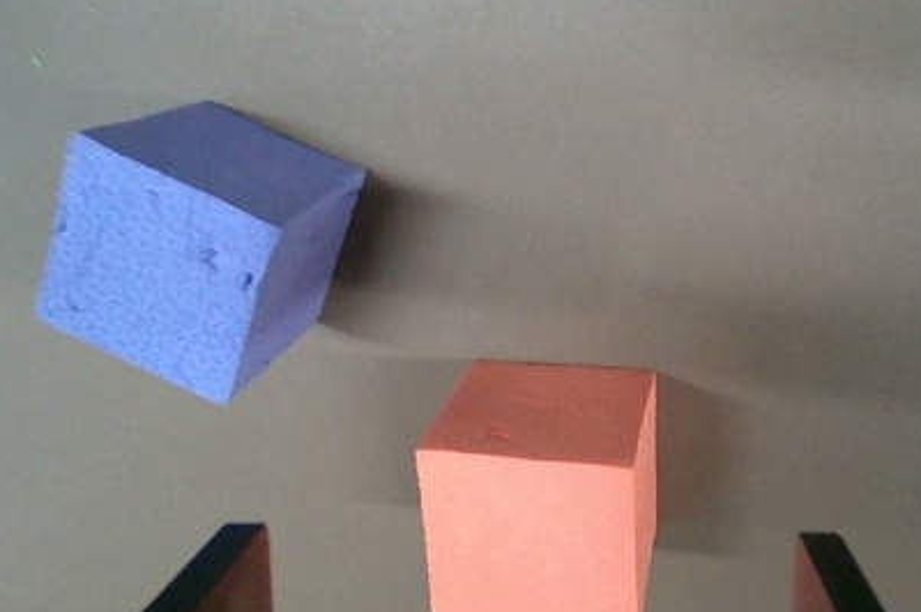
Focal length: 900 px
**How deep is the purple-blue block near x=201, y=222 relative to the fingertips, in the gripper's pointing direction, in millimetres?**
72

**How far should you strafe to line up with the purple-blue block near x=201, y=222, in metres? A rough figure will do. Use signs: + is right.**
-0.09

